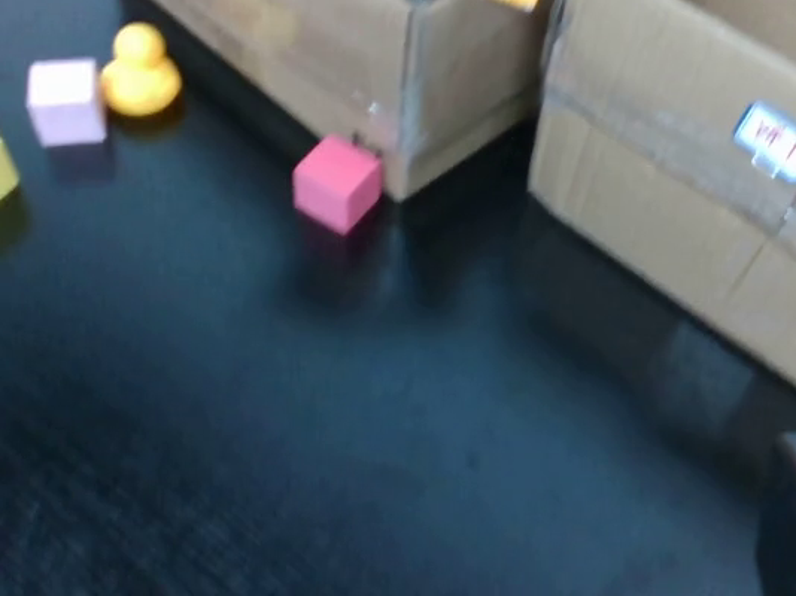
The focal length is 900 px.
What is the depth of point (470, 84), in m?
0.520
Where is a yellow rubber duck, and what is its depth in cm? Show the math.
Position in the image: (140, 81)
Endpoints: (102, 88), (167, 58)
Span in pixels = √((167 - 102)² + (88 - 58)²) = 72 px
Real span ≈ 4.4 cm
Depth = focal length · real span / span in pixels = 900 · 4.4 / 72 = 55.0 cm
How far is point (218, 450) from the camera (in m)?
0.445
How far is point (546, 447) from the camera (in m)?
0.469
